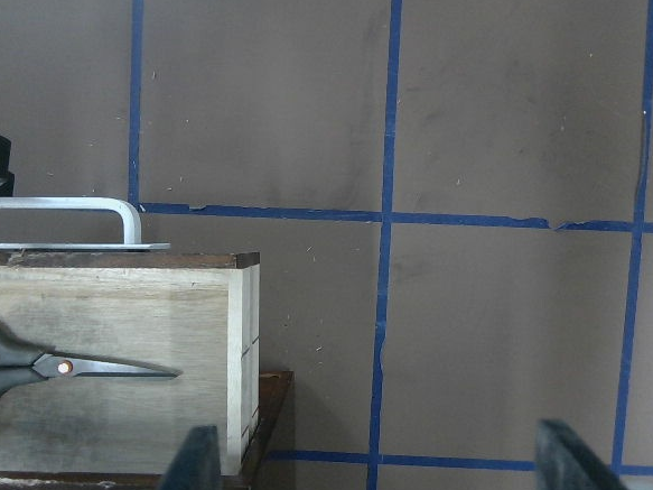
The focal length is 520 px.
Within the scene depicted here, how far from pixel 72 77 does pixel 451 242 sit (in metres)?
0.394

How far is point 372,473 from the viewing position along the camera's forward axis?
1.689ft

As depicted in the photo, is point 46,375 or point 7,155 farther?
point 46,375

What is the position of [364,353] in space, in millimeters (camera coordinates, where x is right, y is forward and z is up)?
(37, 506, -106)

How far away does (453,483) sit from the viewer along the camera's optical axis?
20.17 inches

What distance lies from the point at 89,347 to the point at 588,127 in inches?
18.38

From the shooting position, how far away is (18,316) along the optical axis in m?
0.371

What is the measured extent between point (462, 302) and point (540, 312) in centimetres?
7.6

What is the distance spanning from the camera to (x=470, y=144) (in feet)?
1.600

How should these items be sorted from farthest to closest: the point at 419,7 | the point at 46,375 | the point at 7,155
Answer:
the point at 419,7
the point at 46,375
the point at 7,155

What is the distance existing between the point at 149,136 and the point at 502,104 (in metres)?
0.334

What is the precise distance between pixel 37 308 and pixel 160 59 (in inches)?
10.06

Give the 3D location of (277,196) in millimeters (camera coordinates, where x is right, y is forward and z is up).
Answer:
(-47, 498, 46)

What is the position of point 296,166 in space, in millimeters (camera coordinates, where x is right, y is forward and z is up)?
(-29, 496, 75)

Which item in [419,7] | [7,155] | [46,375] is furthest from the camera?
[419,7]

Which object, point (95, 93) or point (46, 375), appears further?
point (95, 93)

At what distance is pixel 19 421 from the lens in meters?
0.378

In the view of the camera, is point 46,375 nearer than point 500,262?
Yes

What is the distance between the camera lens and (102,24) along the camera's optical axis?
1.614ft

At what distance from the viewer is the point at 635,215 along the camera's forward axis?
48.7cm

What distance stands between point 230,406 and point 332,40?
0.337m

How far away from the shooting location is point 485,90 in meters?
0.484

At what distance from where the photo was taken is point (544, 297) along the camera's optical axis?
1.627ft
